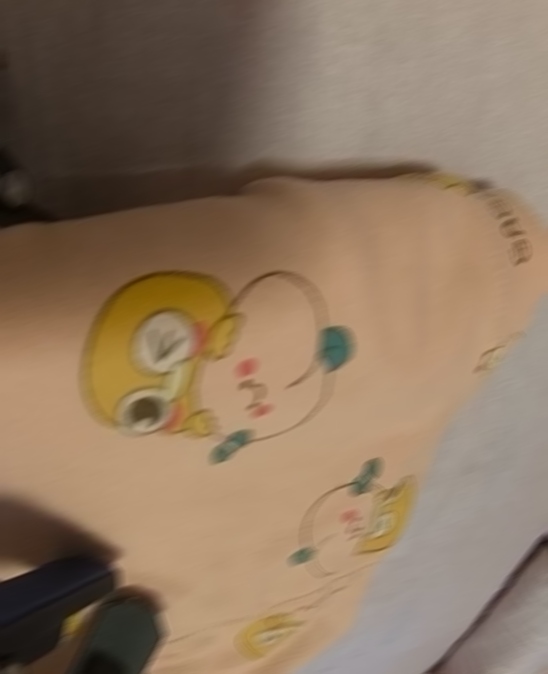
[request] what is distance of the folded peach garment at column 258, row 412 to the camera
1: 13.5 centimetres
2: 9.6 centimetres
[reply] 2
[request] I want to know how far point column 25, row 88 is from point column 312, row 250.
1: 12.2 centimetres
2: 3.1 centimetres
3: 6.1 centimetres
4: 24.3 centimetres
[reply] 3
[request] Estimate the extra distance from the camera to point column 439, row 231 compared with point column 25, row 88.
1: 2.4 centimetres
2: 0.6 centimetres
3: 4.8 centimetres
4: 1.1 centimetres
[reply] 1
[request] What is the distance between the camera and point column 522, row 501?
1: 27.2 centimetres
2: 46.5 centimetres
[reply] 1
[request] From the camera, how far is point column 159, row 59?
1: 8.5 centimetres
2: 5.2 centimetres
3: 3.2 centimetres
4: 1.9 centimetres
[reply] 1
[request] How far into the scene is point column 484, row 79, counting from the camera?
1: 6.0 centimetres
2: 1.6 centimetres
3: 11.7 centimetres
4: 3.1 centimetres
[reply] 3
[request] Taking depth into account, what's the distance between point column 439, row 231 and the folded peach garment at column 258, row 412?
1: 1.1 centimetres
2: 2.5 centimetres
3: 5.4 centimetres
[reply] 3
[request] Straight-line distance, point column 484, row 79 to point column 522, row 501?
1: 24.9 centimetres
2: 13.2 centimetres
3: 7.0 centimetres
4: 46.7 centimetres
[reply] 1
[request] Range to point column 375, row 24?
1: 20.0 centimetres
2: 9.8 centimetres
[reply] 2
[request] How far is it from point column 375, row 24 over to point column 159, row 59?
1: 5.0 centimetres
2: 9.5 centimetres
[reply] 1
